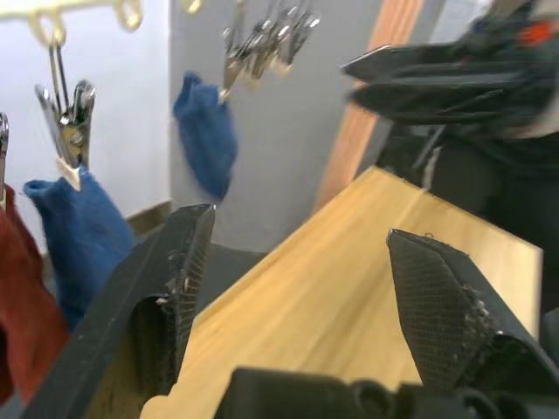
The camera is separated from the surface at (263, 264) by 16 inches.
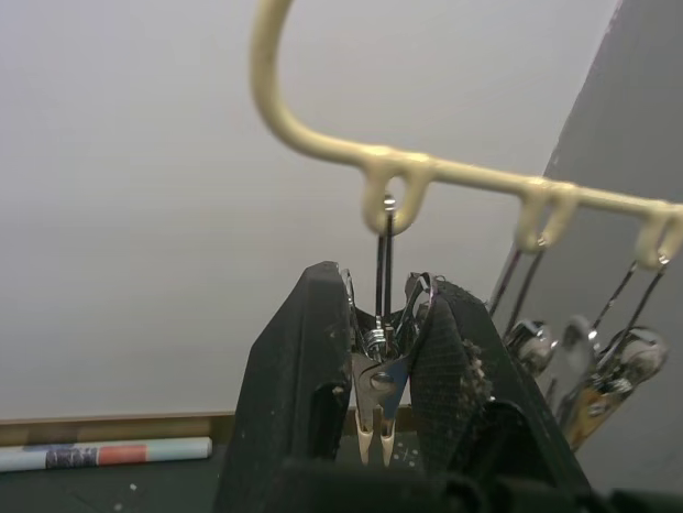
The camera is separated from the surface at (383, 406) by 4 inches.
